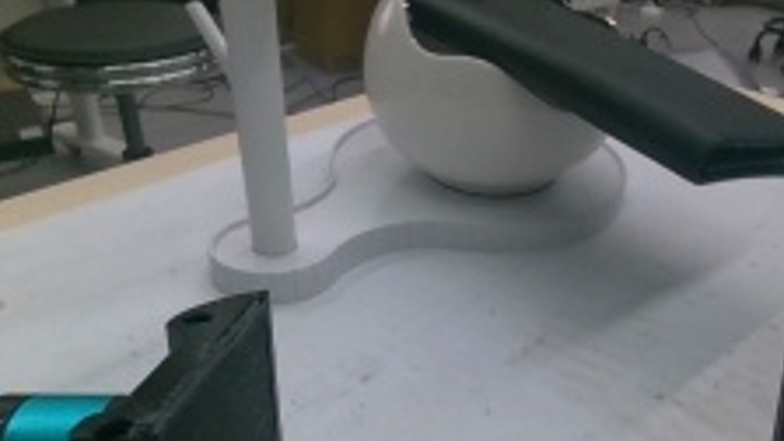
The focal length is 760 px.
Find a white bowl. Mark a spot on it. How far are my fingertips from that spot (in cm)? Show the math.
Where the fingertips would meet: at (526, 382), depth ≈ 11.4 cm
White bowl: at (463, 113), depth ≈ 34.7 cm
Ahead = object depth − fingertip depth = 34.7 − 11.4 = 23.3 cm
Right of the fingertips ≈ -0.9 cm
Down from the fingertips ≈ -10.8 cm
Total distance = √(ahead² + right² + down²) = √(23.3² + (-0.9)² + (-10.8)²) = 25.7 cm
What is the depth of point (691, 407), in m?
0.29
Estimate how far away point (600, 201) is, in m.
0.41
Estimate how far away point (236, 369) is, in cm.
9.1
